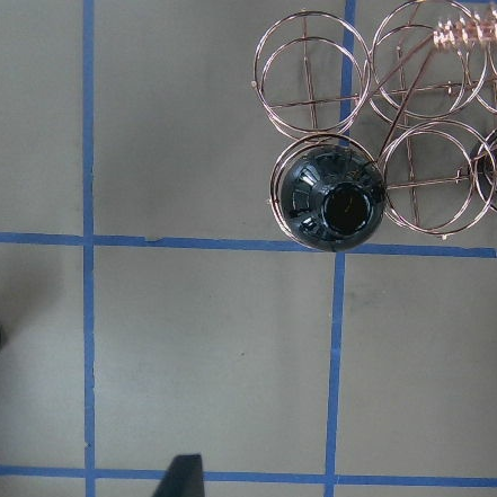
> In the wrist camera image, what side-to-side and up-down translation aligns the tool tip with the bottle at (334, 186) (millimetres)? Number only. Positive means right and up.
(-6, +90)
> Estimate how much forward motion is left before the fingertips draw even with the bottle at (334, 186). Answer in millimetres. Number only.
98
